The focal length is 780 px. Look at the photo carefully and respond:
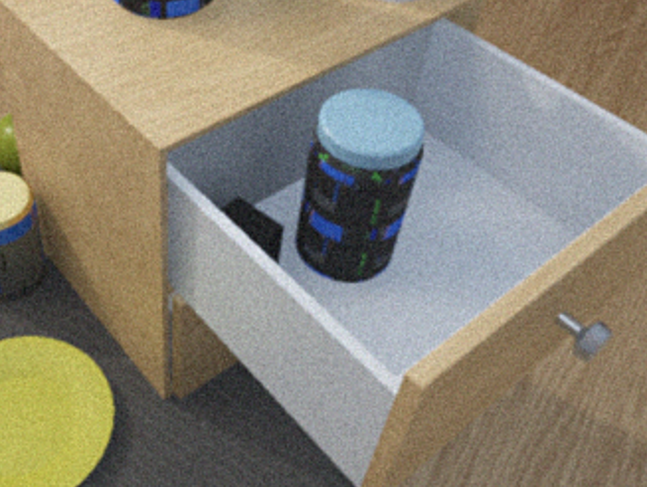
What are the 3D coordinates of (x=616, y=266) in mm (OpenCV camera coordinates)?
(186, 13, 539)

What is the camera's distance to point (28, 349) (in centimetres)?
67.0

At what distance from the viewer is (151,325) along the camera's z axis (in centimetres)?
61.2

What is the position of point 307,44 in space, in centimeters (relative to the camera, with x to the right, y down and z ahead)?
(-1.2, -14.2, 54.9)

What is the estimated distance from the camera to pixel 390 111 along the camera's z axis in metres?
0.524

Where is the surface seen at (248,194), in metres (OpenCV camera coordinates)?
(-0.060, -0.039, 0.615)

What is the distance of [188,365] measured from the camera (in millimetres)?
639

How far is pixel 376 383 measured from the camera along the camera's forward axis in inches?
16.44

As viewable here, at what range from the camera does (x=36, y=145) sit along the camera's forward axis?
628 millimetres

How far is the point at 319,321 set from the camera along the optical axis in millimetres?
433

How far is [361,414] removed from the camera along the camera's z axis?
44.6 centimetres

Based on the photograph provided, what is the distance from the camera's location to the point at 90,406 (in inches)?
25.47
